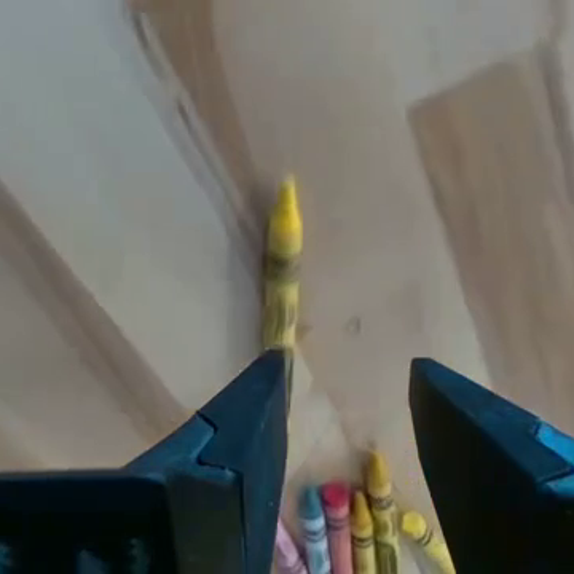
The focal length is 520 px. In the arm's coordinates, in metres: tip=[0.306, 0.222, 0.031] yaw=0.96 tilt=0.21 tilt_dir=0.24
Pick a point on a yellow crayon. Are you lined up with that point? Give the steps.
Yellow crayon: at (418, 531)
Where the gripper would land: (327, 288)
Error right in the picture: about 0.038 m
Error up in the picture: about -0.111 m
Picture right, in the arm's axes = (cos(yaw), sin(yaw)) = (cos(0.96), sin(0.96)) = (0.574, 0.819)
Picture up, in the arm's axes = (-sin(yaw), cos(yaw)) = (-0.819, 0.574)
Move = error right * picture right + error up * picture up = 0.038 * (0.574, 0.819) + (-0.111) * (-0.819, 0.574) = (0.113, -0.033) m
Goal = tip + move = (0.306, 0.222) + (0.113, -0.033) = (0.419, 0.189) m
Length of the move = sqrt(0.113^2 + (-0.033)^2) = 0.118 m
Lined up (within 0.02 m)? 0.118 >= 0.02, so no
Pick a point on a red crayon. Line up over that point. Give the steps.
Red crayon: at (337, 495)
Where the gripper would land: (327, 288)
Error right in the picture: about 0.004 m
Error up in the picture: about -0.083 m
Picture right, in the arm's axes = (cos(yaw), sin(yaw)) = (cos(0.96), sin(0.96)) = (0.574, 0.819)
Picture up, in the arm's axes = (-sin(yaw), cos(yaw)) = (-0.819, 0.574)
Move = error right * picture right + error up * picture up = 0.004 * (0.574, 0.819) + (-0.083) * (-0.819, 0.574) = (0.070, -0.044) m
Goal = tip + move = (0.306, 0.222) + (0.070, -0.044) = (0.376, 0.178) m
Length of the move = sqrt(0.070^2 + (-0.044)^2) = 0.083 m
Lined up before moving (within 0.02 m)? 0.083 >= 0.02, so no
